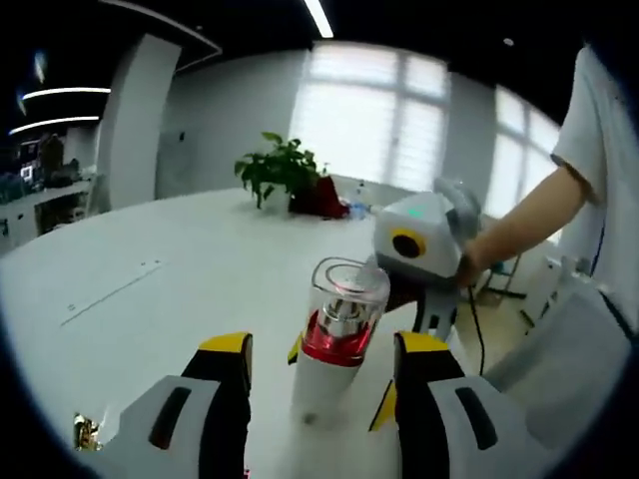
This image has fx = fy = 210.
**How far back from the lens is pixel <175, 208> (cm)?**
73.2 centimeters.

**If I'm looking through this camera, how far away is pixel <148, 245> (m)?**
0.393 meters.

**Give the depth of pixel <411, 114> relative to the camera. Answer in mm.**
1950 millimeters.

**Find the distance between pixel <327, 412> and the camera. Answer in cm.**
12.4 centimeters.

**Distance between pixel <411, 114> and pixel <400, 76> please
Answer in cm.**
52.2 centimeters.

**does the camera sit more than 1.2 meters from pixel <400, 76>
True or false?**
True.

